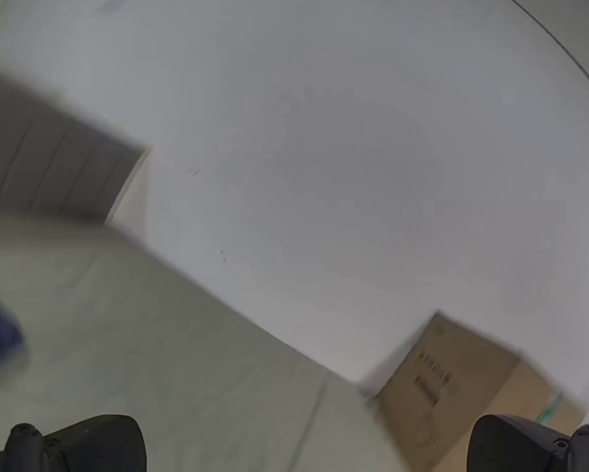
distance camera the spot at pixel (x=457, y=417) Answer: 0.63 meters
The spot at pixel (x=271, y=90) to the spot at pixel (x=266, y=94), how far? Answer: 0.03 meters
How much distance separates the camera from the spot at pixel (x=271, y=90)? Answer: 1.22 meters
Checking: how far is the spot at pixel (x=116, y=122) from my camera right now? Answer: 1.24 meters
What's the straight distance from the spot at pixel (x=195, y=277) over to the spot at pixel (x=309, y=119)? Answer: 0.84 meters
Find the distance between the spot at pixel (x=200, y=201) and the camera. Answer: 1.22 meters
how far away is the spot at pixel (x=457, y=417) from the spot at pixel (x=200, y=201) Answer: 1.25 meters
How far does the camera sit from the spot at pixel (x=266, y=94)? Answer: 1.22 meters
